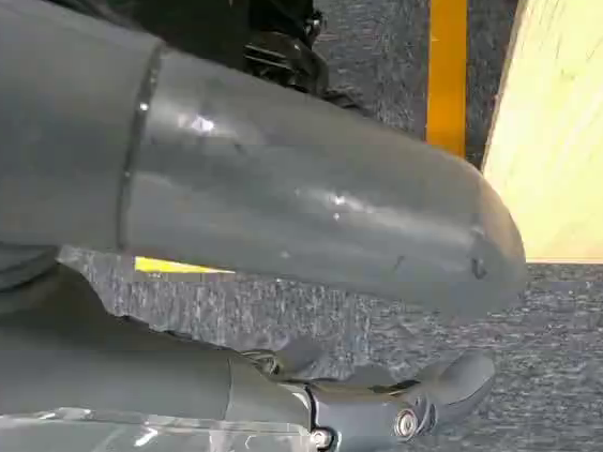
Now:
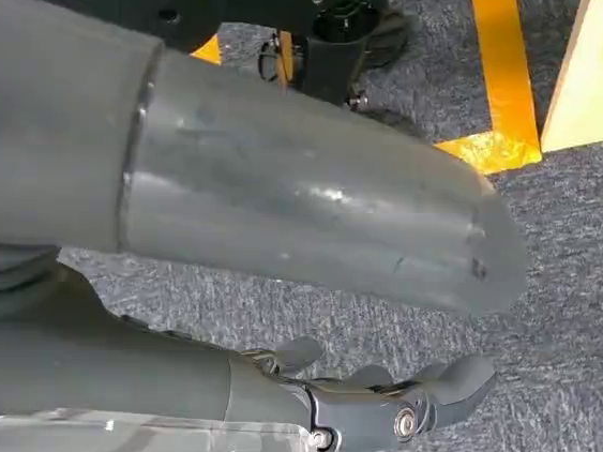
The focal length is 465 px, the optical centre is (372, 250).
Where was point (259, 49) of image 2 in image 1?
hidden
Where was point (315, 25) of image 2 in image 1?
moved
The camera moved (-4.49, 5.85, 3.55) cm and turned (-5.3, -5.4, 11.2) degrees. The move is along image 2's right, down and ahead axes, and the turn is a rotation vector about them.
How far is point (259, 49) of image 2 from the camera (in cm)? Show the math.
Same point in image 1: hidden, so can't triangulate
Estimated depth ~ 79.8 cm
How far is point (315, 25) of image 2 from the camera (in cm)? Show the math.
Same point in image 1: it moved, so can't triangulate
Estimated depth ~ 33.0 cm
